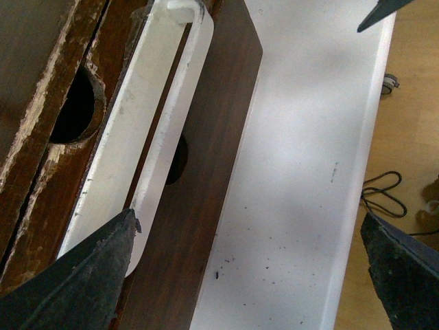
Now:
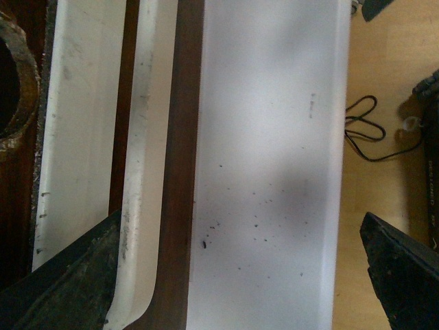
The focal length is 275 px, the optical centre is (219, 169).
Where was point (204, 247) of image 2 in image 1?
[216, 278]
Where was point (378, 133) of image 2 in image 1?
[399, 209]
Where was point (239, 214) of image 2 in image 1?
[253, 253]
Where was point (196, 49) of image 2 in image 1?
[244, 107]
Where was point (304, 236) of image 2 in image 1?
[309, 286]
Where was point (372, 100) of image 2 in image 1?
[397, 176]
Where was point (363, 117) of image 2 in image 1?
[386, 191]
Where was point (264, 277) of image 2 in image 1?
[266, 318]
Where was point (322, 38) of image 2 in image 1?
[351, 118]
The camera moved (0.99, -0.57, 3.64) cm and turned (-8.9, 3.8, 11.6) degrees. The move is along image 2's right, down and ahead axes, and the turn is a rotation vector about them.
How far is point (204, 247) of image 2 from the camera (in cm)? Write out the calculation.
Same point in image 1: (216, 278)
Lens distortion: small
Corrected for the turn = (216, 278) rotated by (8.9, -3.8, -11.6) degrees = (215, 232)
Shift in y = 232 - 247 = -15 px
Pixels from centre = 232 - 169 = 63 px
Depth = (focal length · move down - pixels from centre · move ahead) / shift = (275 · (-0.57) - 63 · 3.64) / (-15) = (-156.75 - 229.32) / (-15) = -386.07 / (-15) = 25.7 cm
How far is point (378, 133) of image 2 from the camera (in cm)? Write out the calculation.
Same point in image 1: (399, 209)
Lens distortion: small
Corrected for the turn = (399, 209) rotated by (8.9, -3.8, -11.6) degrees = (374, 132)
Shift in x = 374 - 378 = -4 px, too small to triangulate
Estimated depth ≈ 88.6 cm
